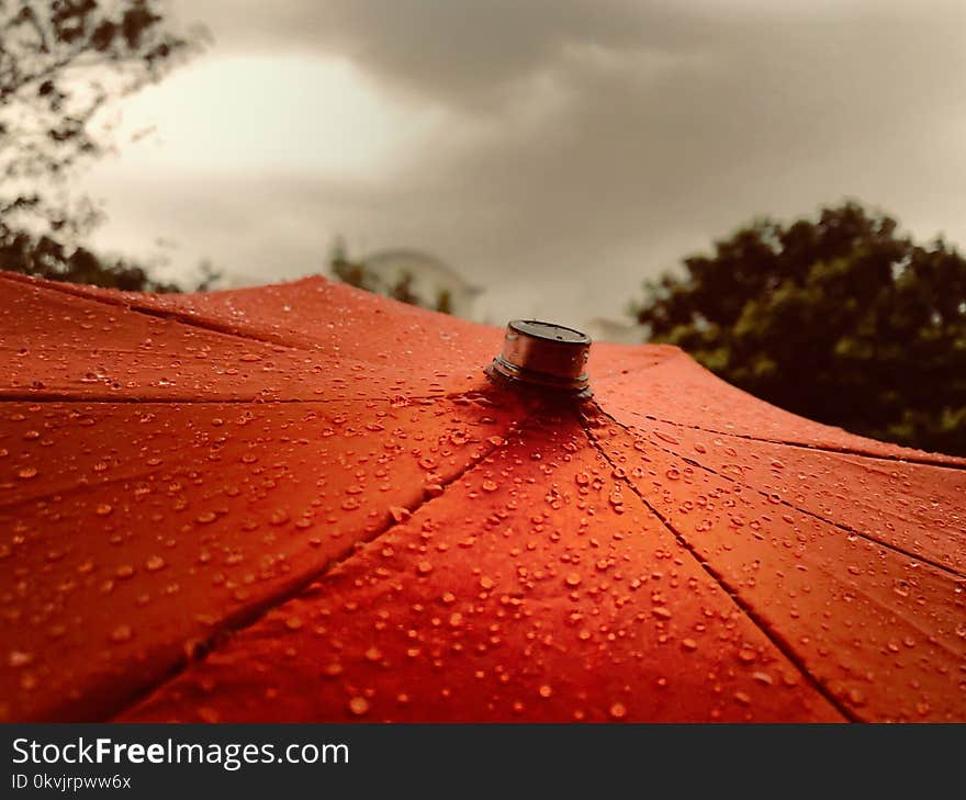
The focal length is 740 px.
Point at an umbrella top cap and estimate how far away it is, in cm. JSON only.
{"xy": [543, 357], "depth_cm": 20.7}
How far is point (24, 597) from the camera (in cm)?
13.3
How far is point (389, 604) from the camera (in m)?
0.149
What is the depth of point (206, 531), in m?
0.151
